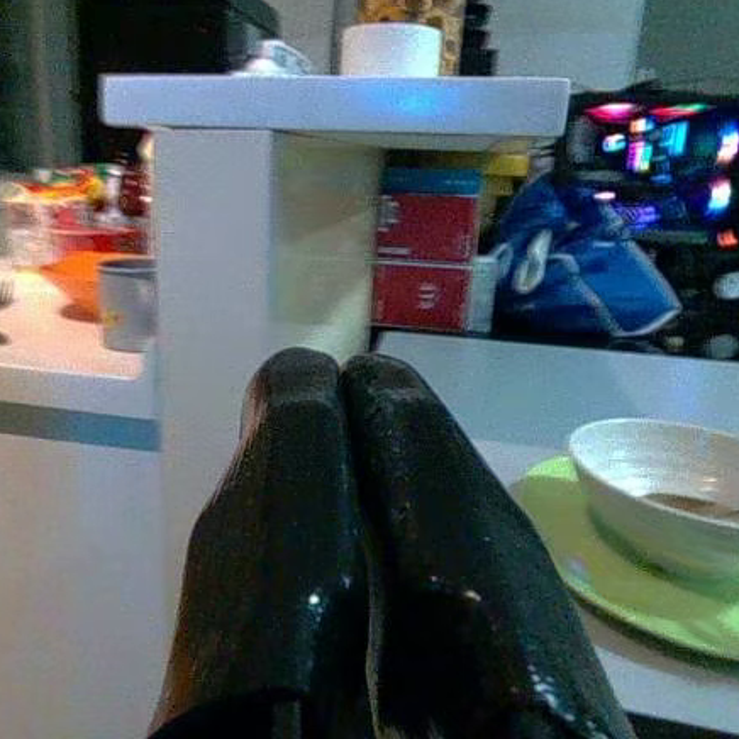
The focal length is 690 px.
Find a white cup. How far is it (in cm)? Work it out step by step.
Location: (388, 50)
Opposite edges: (341, 50), (441, 50)
Size in the image = 441 − 341 = 100 px
Physical size ≈ 7.9 cm
Distance from the camera = focal length × physical size ÷ size in the image = 690 × 7.9 ÷ 100 = 54.5 cm
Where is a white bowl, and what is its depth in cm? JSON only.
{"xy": [690, 487], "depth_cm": 46.3}
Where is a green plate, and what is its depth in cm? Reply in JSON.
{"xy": [690, 595], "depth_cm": 39.3}
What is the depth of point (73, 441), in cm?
59.1
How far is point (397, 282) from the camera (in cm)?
101.1
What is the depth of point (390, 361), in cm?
9.2
